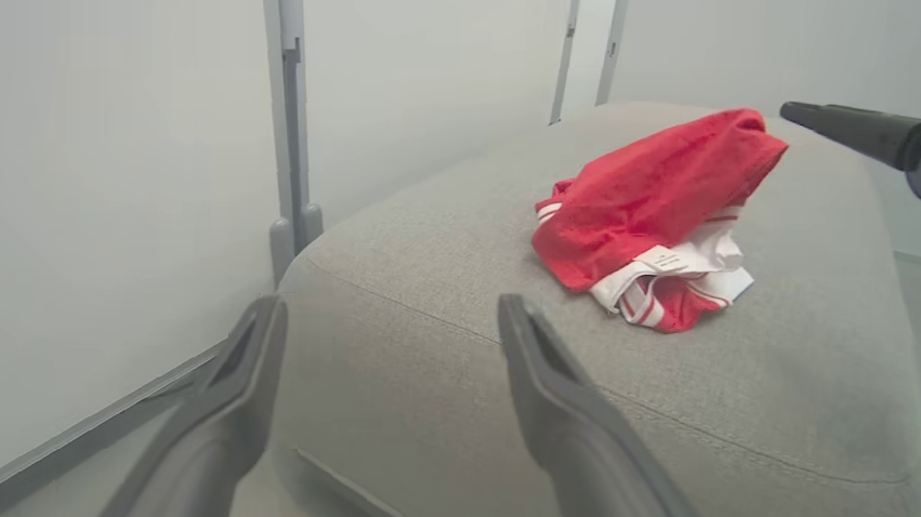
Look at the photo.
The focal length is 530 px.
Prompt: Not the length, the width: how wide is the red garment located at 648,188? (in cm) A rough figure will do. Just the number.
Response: 9

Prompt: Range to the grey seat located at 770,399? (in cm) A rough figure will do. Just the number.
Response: 34

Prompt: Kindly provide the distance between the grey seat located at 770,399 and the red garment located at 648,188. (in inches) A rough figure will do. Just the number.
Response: 7

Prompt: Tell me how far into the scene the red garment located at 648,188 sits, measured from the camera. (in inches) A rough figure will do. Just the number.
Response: 16

